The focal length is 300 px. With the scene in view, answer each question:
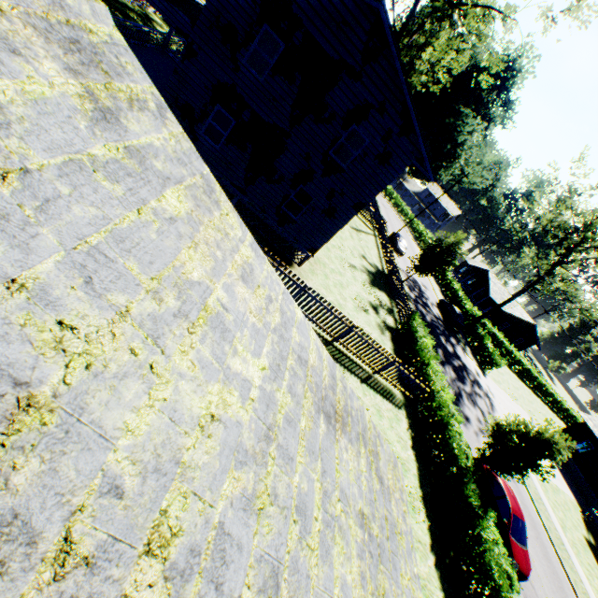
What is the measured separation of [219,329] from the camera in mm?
2123

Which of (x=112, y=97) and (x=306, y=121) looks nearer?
(x=112, y=97)

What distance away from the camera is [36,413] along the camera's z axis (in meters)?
1.06

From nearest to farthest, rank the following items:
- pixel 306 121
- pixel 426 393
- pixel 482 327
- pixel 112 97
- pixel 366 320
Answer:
pixel 112 97, pixel 306 121, pixel 426 393, pixel 366 320, pixel 482 327

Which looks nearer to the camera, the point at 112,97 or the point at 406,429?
the point at 112,97

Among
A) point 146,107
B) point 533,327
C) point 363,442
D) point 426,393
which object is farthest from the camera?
point 533,327

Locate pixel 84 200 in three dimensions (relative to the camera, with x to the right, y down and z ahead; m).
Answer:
(-1.09, -0.50, 1.53)

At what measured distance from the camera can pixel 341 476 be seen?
304 centimetres

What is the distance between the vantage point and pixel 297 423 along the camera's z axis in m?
2.63

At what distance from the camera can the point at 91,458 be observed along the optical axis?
1160mm

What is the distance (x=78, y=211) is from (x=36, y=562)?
4.57ft

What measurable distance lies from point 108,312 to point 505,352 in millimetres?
57986

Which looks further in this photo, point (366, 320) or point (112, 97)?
point (366, 320)

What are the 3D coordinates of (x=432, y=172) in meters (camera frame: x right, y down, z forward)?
(5.92, -5.63, 13.29)

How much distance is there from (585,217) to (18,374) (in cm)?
4340

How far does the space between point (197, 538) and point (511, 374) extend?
56653 millimetres

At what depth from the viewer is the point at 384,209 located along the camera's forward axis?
2271 inches

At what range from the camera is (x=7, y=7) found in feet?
4.97

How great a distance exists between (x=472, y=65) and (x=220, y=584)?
57051 mm

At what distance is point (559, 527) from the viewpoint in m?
21.2

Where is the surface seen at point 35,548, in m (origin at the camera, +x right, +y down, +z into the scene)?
(-0.83, 0.79, 0.94)

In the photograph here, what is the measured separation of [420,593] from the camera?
3.91 meters

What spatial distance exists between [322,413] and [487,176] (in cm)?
5883
